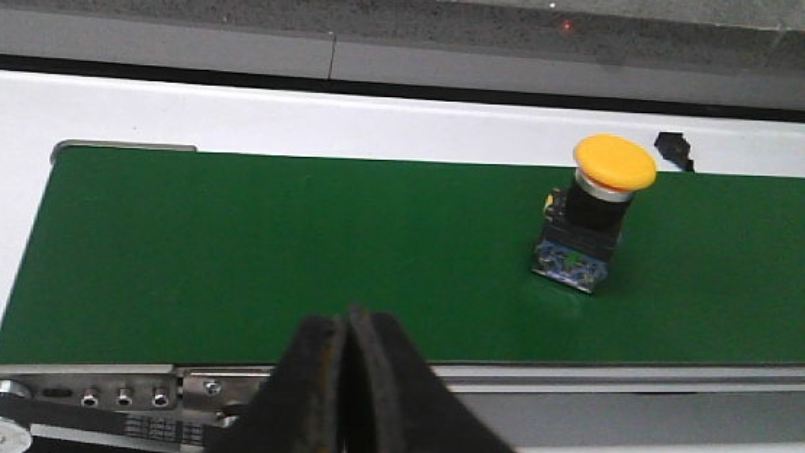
will need to grip the yellow button, how wide is it
(in inches) Answer: 1.5 inches
